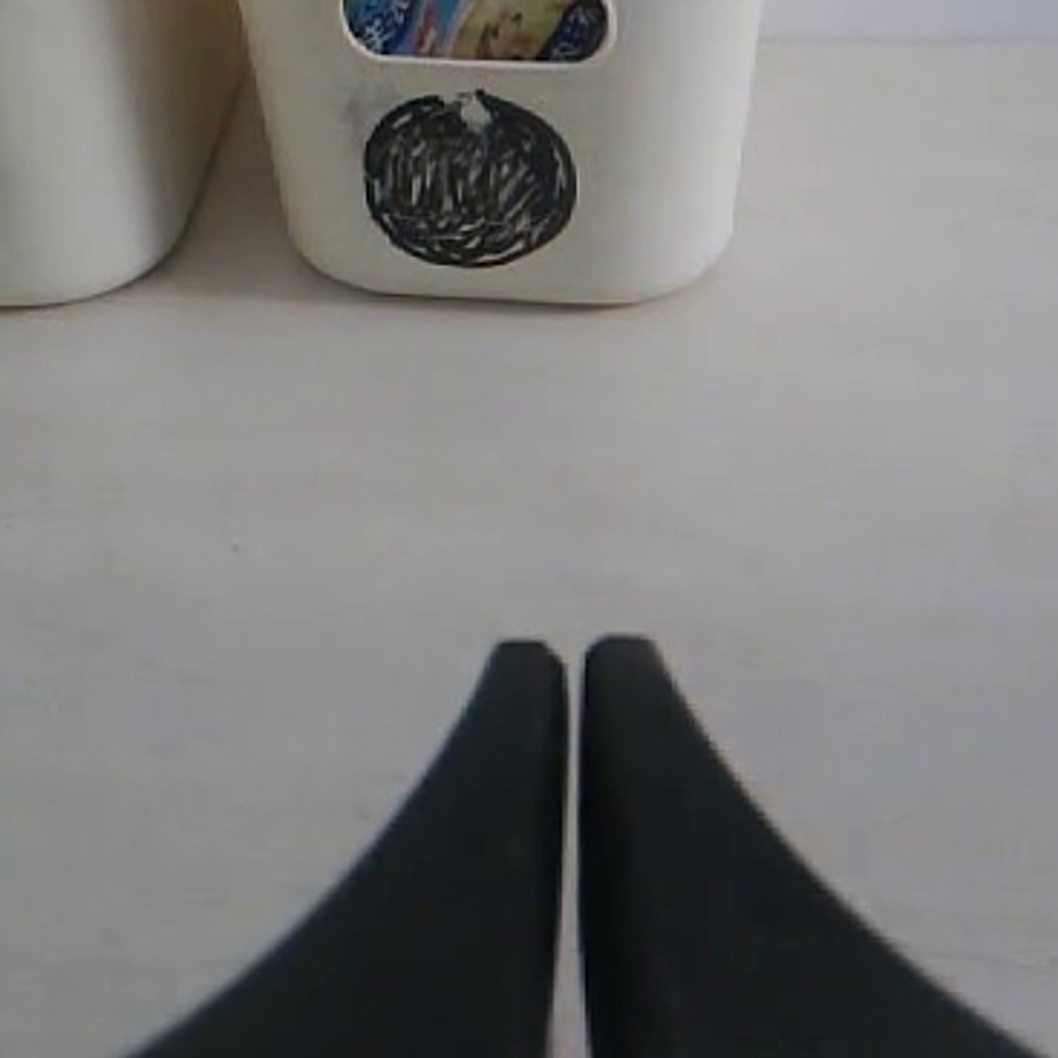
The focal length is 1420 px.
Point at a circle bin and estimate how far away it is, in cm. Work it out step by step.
Pixel: (624, 136)
Endpoints: (246, 15), (759, 15)
Apparent size = 759 − 246 = 513 px
Actual size ≈ 15.7 cm
Distance = focal length × actual size ÷ apparent size = 1420 × 15.7 ÷ 513 = 43.5 cm
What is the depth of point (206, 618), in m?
0.361
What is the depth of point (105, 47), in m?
0.439
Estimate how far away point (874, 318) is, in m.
0.471
